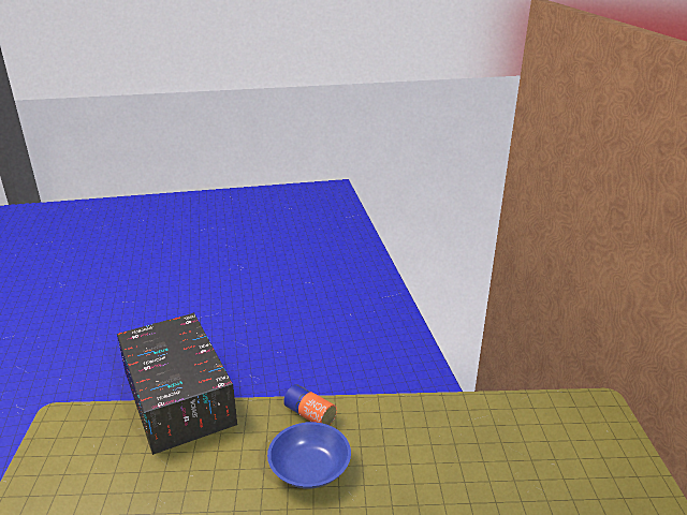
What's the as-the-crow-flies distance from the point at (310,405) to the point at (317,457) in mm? 54 mm
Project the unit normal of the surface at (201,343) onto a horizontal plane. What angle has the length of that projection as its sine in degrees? 0 degrees
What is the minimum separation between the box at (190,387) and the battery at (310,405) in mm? 50 mm
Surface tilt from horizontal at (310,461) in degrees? 0 degrees
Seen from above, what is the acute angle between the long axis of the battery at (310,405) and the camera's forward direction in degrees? 52 degrees
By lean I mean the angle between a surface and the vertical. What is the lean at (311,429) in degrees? 33 degrees
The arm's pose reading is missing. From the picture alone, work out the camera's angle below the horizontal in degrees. 30 degrees
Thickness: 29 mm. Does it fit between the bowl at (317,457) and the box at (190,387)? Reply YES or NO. YES
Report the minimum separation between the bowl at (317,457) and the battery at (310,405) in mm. 8 mm
